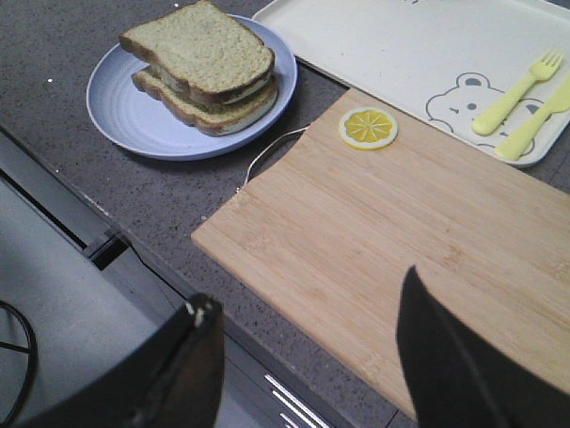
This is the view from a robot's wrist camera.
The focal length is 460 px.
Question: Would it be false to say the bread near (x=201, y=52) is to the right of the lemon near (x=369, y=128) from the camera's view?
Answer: yes

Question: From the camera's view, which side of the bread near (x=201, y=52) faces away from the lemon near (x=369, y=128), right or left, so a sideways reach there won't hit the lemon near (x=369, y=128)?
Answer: left

